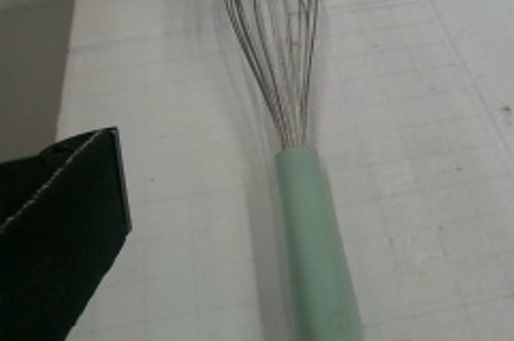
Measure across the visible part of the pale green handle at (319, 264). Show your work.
Real span ≈ 2.3 cm
Edges: (290, 269), (343, 261)
Span in the image = √((343 - 290)² + (269 - 261)²) = 54 px
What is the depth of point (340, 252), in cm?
22.1
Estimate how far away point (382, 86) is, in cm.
27.9
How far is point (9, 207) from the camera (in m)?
0.06
